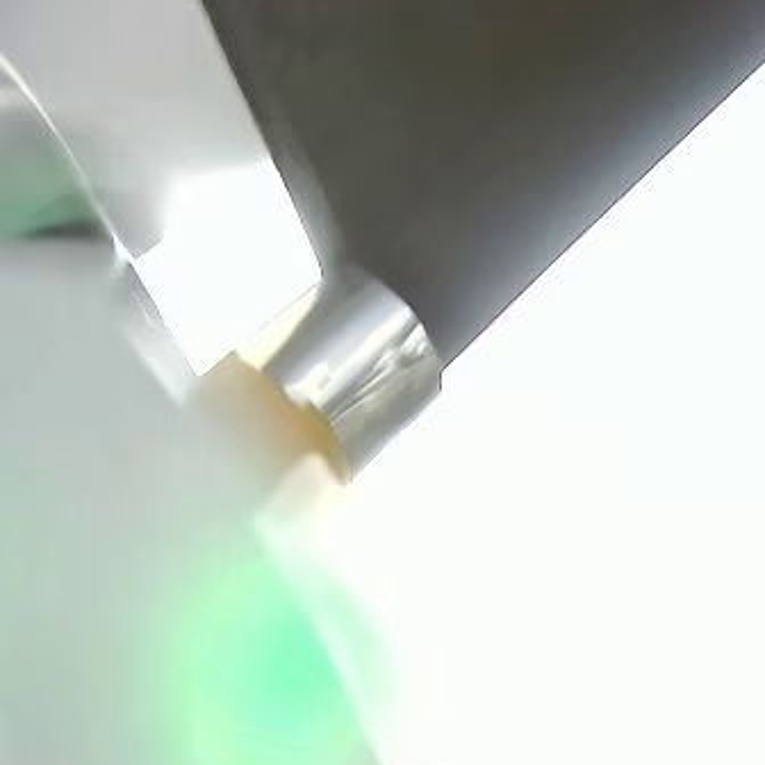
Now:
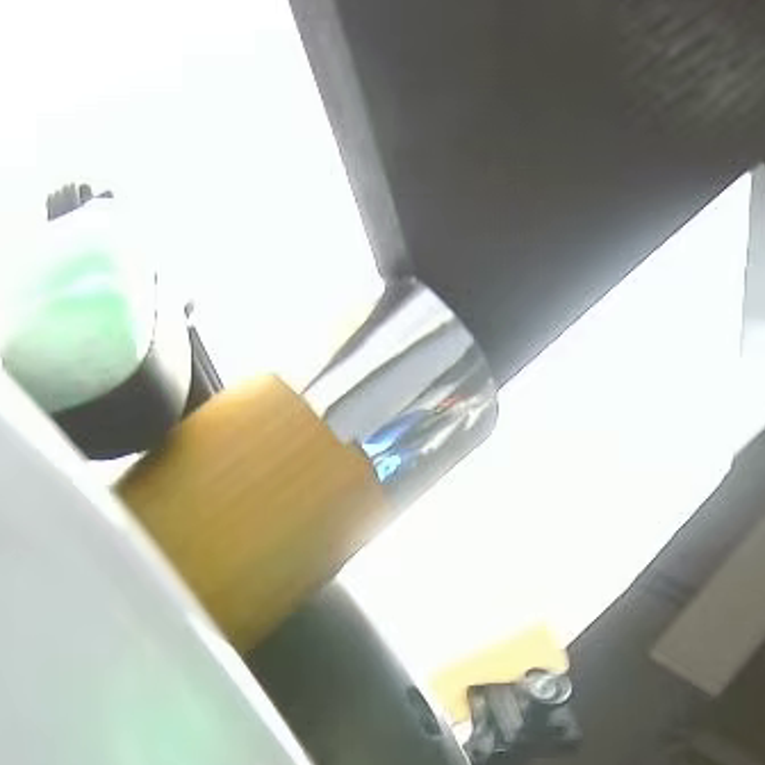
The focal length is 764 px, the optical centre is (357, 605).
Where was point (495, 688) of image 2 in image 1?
out of view
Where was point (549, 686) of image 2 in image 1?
out of view
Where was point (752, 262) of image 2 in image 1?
out of view
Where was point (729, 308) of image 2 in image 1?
out of view
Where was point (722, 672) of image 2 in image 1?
out of view
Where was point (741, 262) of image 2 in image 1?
out of view
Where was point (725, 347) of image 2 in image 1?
out of view
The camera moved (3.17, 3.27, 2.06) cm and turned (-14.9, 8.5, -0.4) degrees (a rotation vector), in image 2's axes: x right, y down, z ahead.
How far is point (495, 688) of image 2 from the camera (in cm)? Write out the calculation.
Match in image 1: out of view, so can't triangulate
Depth by eye ≈ 33.6 cm
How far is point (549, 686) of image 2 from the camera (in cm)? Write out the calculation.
Match in image 1: out of view, so can't triangulate
Depth by eye ≈ 32.2 cm
